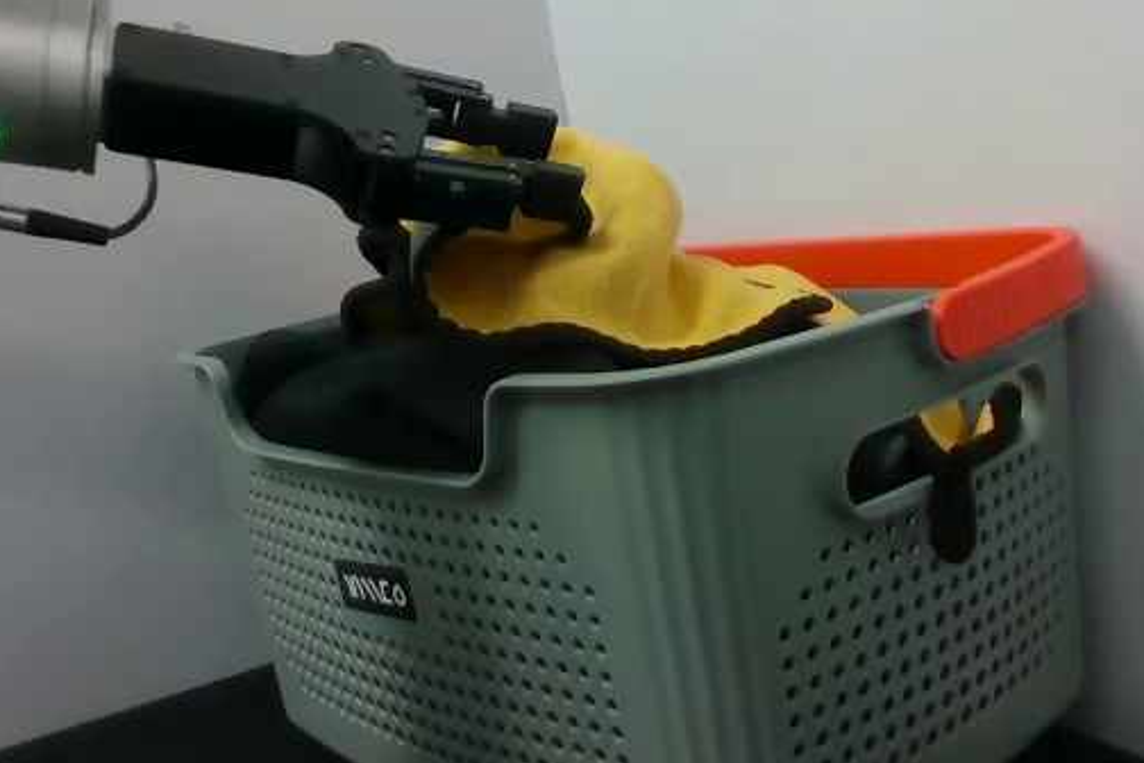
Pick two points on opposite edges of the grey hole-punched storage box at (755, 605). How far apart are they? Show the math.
Real size ~ 35.0 cm
Edges: (272, 639), (1076, 584)
Size in pixels = sqrt((1076 - 272)**2 + (639 - 584)**2) = 806 px
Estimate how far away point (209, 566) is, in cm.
74.7
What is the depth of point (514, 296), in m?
0.476
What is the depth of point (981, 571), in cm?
50.1
